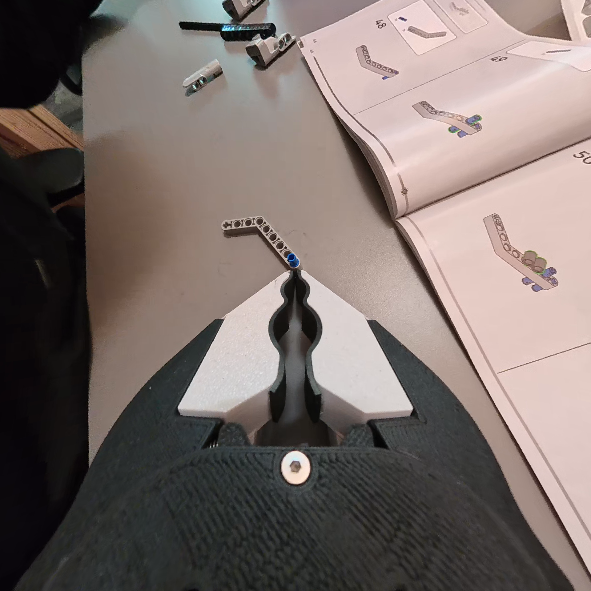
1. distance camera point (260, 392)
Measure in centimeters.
6.8
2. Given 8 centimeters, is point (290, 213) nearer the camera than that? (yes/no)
No
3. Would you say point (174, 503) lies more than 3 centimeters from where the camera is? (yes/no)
Yes
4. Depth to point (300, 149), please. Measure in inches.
7.2
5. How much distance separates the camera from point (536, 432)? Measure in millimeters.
110
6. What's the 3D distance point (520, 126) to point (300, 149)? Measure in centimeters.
12.6
